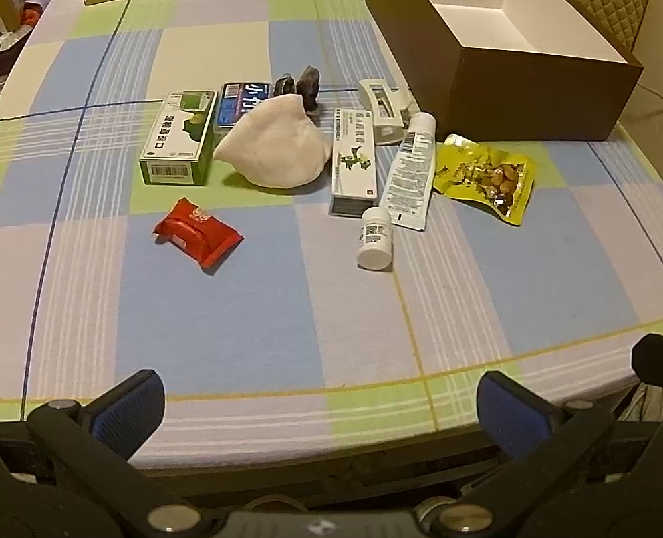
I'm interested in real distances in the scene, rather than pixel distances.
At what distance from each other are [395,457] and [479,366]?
0.306 ft

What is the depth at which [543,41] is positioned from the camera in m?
0.645

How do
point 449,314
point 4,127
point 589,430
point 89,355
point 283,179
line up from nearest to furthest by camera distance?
point 589,430
point 89,355
point 449,314
point 283,179
point 4,127

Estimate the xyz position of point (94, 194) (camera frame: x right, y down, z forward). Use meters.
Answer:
(-0.219, -0.068, 0.421)

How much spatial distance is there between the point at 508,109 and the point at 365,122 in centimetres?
15.5

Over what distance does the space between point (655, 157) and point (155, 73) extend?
44.61 inches

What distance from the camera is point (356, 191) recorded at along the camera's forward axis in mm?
419

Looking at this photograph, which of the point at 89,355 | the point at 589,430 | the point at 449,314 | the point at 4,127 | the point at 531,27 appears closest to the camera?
the point at 589,430

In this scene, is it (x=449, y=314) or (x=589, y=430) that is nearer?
(x=589, y=430)

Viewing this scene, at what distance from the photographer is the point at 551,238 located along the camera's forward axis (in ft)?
1.461

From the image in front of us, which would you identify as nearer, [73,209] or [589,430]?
[589,430]

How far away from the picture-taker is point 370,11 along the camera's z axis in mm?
667

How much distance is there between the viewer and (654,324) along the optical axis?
1.309 ft

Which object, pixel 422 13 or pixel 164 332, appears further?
pixel 422 13

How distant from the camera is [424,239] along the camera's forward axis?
1.408 ft

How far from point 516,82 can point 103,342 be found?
1.460ft

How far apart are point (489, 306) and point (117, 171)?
0.359m

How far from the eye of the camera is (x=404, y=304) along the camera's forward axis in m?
0.390

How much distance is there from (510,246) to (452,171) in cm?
9.8

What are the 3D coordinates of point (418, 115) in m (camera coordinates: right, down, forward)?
(0.090, -0.158, 0.492)

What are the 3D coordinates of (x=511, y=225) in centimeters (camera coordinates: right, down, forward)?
(17.0, -4.1, 44.9)

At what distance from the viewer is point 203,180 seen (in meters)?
0.437

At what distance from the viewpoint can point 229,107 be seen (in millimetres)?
462
